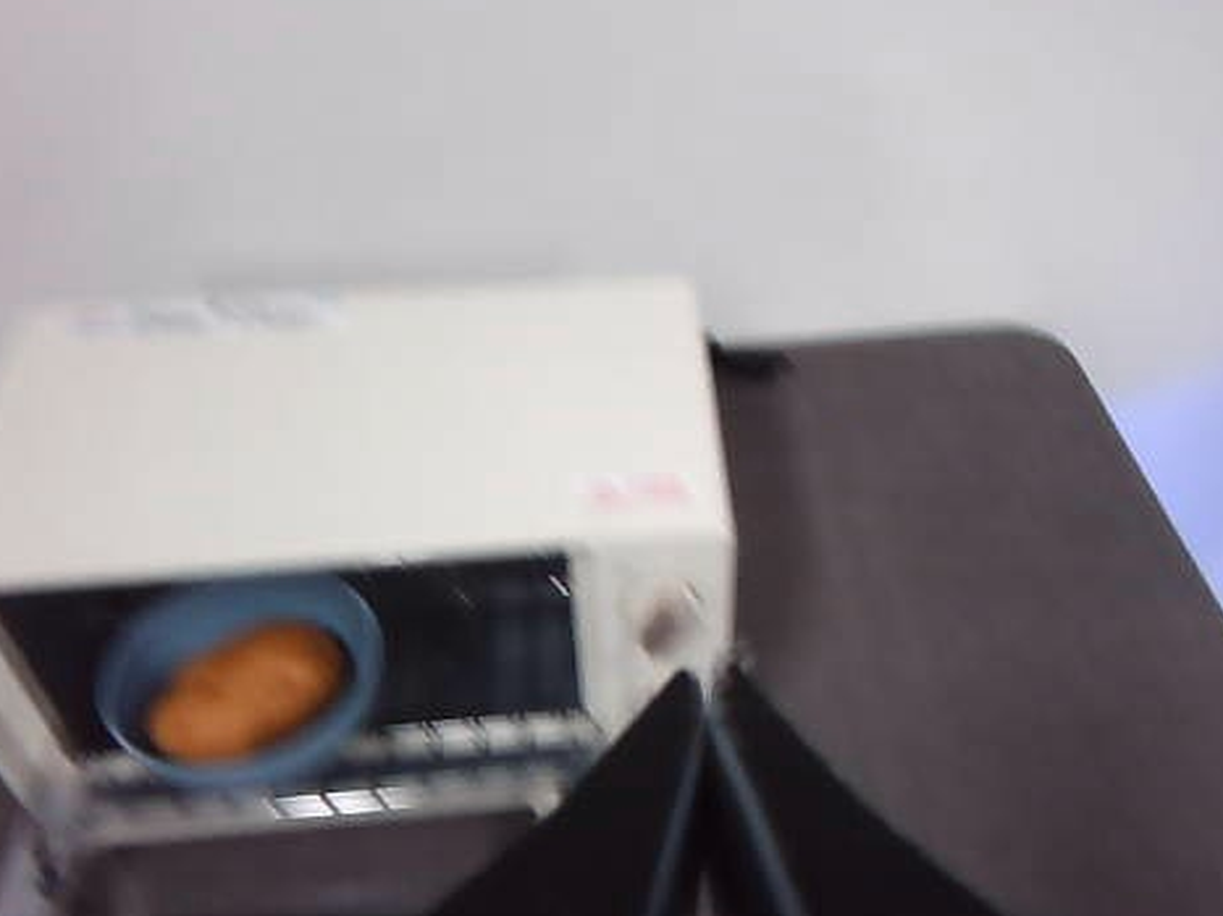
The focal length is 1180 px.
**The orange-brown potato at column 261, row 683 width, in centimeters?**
5.0

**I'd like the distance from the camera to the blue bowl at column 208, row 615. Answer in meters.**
0.565

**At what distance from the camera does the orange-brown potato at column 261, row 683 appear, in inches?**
21.0

